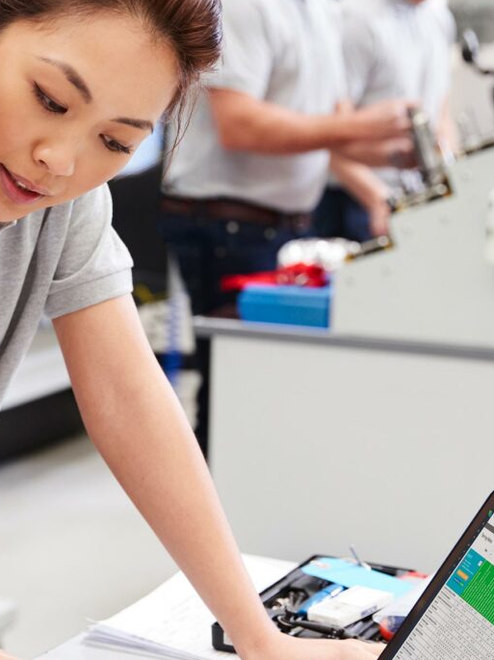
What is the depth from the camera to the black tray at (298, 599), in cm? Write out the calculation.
Edges: (212, 644), (422, 575)
Physical span parallel to the image plane ≈ 23.1 cm
Apparent span = sqrt((422 - 212)^2 + (644 - 575)^2) = 221 px
Focal length ≈ 1290 px
Distance = focal length * physical span / apparent span = 1290 * 23.1 / 221 = 134.8 cm
